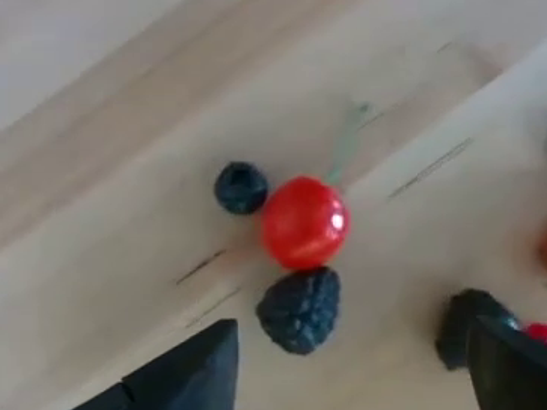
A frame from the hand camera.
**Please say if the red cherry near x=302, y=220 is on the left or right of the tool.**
Going by the photo, left.

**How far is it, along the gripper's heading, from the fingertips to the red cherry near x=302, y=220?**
Approx. 3.5cm.

